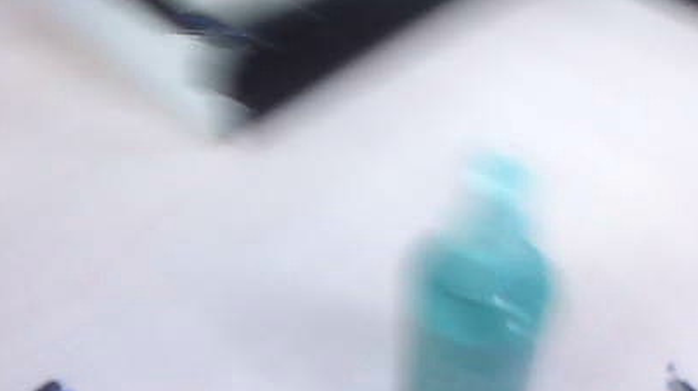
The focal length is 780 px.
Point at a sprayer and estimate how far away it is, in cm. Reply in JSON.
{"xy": [473, 326], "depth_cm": 22.0}
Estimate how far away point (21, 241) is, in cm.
32.6
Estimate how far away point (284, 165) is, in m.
0.37
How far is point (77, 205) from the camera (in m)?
0.34
